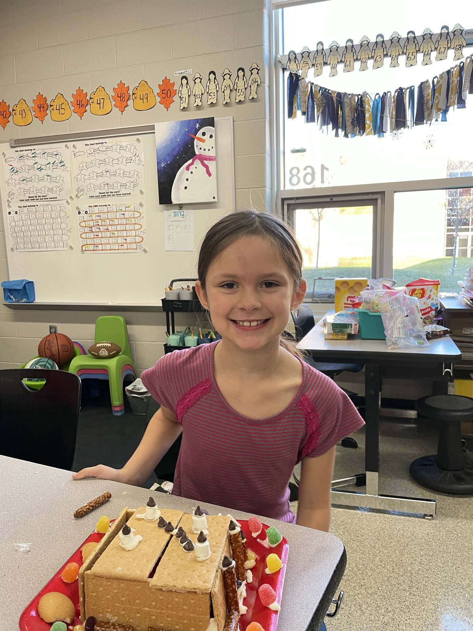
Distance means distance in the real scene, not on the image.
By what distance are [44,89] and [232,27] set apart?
1.57 m

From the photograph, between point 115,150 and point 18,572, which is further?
point 115,150

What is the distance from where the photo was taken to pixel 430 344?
80.9 inches

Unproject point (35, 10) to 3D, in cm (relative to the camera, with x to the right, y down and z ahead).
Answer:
(-155, -235, 343)

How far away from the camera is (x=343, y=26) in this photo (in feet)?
10.1

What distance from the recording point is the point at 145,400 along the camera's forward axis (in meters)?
3.17

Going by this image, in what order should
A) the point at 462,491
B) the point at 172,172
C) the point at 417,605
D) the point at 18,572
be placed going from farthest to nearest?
the point at 172,172
the point at 462,491
the point at 417,605
the point at 18,572

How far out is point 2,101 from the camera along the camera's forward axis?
11.9 ft

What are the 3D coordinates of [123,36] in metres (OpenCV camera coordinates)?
(-0.83, -2.04, 3.26)

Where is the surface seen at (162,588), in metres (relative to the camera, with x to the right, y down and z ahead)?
(-0.08, 0.30, 0.50)

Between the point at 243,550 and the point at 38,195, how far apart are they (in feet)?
12.0

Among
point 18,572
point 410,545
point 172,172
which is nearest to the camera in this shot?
point 18,572

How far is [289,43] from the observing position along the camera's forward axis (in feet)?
10.5

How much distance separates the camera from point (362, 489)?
2.20 metres

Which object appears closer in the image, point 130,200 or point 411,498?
point 411,498

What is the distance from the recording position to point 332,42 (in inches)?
121

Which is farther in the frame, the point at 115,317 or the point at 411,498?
the point at 115,317

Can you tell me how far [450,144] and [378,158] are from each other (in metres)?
0.46

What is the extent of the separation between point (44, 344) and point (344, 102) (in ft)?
9.36

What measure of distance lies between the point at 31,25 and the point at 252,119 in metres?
1.97

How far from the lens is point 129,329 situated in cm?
357

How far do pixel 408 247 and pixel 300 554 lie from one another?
2855mm

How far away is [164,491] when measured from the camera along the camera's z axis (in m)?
0.97
